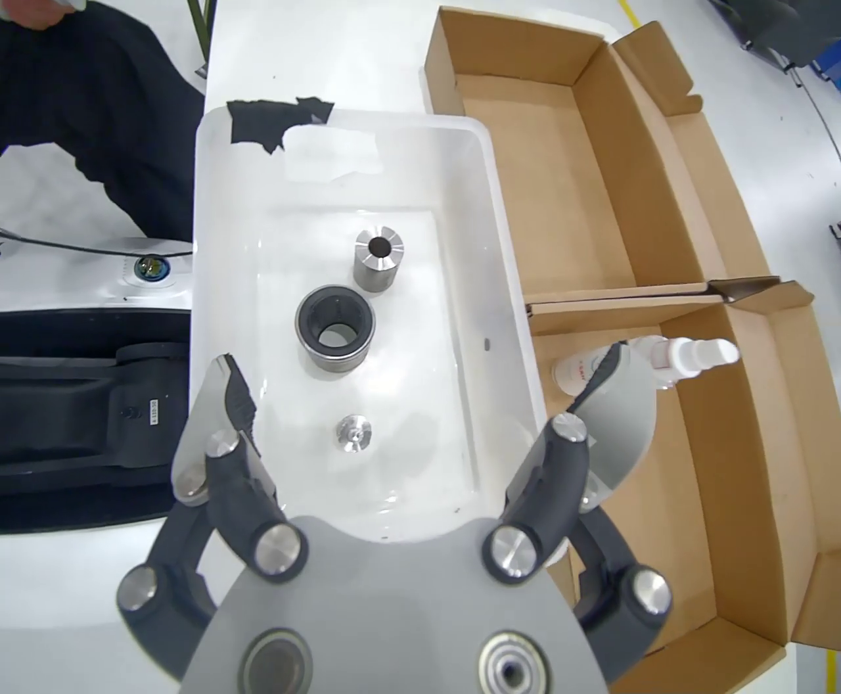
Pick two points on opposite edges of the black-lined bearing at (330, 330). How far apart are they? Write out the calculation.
True size ≈ 4.9 cm
Endpoints: (304, 348), (369, 305)
Apparent size = √((369 − 304)² + (348 − 305)²) = 78 px
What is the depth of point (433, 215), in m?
0.312
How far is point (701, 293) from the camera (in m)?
0.276
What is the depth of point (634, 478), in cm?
28.8
